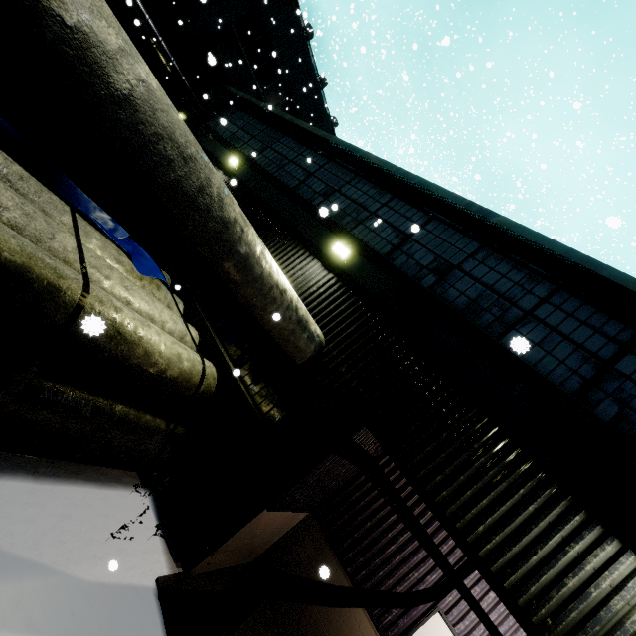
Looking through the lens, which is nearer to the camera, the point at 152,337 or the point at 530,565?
the point at 530,565

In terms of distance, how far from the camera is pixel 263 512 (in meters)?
4.74

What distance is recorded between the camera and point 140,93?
7.47ft

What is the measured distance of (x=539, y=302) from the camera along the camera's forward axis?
511 cm

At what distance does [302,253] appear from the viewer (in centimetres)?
722

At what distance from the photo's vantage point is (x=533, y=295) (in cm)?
520

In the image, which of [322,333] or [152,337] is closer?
[152,337]

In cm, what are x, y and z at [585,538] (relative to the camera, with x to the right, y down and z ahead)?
(294, 242, 350)

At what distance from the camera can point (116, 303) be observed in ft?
13.9

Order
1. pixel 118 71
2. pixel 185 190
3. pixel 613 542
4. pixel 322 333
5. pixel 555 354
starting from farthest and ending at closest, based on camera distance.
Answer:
pixel 322 333, pixel 555 354, pixel 613 542, pixel 185 190, pixel 118 71

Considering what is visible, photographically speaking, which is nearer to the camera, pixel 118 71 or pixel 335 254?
pixel 118 71

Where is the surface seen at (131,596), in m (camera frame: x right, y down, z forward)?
(-2.23, 3.34, 3.81)

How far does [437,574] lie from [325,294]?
204 inches

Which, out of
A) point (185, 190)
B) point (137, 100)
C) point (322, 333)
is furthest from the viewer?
point (322, 333)

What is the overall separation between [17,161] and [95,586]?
6.10 m

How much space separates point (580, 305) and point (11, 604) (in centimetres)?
760

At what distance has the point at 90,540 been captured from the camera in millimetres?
3852

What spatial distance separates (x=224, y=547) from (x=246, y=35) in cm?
2360

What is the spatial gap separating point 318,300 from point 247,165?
615 cm

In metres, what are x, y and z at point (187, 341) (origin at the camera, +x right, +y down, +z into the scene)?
(-2.58, 0.46, 6.27)

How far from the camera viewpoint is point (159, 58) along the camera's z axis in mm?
15414

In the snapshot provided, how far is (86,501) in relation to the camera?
4141mm

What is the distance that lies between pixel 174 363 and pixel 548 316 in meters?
5.88
